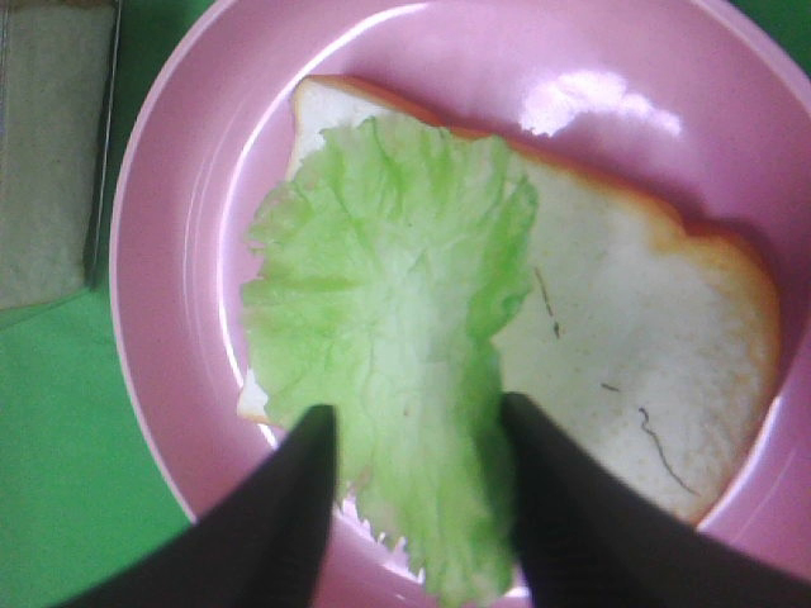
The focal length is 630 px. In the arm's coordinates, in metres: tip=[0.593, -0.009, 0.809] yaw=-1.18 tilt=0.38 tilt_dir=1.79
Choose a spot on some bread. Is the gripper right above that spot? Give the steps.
Bread: at (634, 367)
Spot straight below the gripper: (486, 328)
Offset right in the image ≈ 0.039 m
Offset up in the image ≈ 0.006 m, ignoring height (the point only appears below the landing spot because of the viewpoint)
Image right, in the arm's axes = (cos(yaw), sin(yaw)) = (cos(-1.18), sin(-1.18)) = (0.381, -0.925)
Image up, in the arm's axes = (-sin(yaw), cos(yaw)) = (0.925, 0.381)
Move = offset right * image right + offset up * image up = 0.039 * (0.381, -0.925) + 0.006 * (0.925, 0.381) = (0.020, -0.034) m
Target = tip + move = (0.593, -0.009) + (0.020, -0.034) = (0.613, -0.043) m
Length of the move = sqrt(0.020^2 + (-0.034)^2) = 0.039 m
Lined up (within 0.02 m)? 0.039 >= 0.02, so no
